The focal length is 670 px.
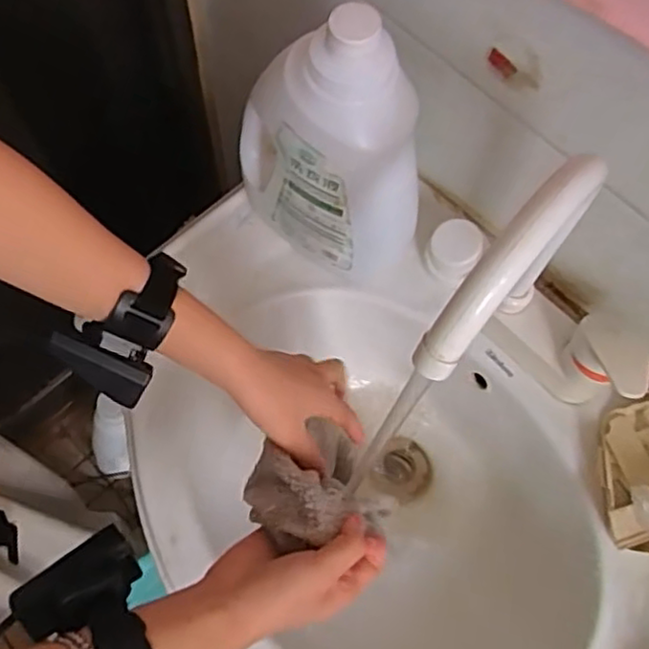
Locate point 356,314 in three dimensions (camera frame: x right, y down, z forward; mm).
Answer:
(30, -10, 644)

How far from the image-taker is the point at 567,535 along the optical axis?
1.918 feet

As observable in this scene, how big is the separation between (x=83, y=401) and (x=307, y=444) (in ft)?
3.048

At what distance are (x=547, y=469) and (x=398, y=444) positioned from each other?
15.4 cm

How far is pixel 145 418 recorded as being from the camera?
550 mm

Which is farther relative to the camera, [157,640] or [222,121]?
[222,121]

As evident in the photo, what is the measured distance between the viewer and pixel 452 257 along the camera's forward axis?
59.3 cm

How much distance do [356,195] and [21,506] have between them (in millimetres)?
397

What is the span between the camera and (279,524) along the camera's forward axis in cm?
43.3

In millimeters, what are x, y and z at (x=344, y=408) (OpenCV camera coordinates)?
(15, 64, 520)

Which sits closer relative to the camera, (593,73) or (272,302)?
(593,73)

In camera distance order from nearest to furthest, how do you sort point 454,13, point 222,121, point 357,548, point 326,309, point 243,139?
point 357,548 < point 454,13 < point 243,139 < point 326,309 < point 222,121

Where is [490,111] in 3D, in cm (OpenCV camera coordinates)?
(13.2, -17.0, 53.8)

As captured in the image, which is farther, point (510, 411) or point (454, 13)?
point (510, 411)

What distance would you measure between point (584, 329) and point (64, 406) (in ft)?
3.371

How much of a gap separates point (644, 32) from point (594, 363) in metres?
0.258

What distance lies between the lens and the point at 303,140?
469mm

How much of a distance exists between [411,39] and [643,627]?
503 mm

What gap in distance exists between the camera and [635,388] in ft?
1.650

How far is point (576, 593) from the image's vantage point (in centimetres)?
55.6

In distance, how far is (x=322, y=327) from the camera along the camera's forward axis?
66.1cm

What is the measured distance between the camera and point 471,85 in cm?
53.4

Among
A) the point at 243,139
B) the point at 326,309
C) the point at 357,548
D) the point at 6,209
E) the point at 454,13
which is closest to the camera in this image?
the point at 6,209
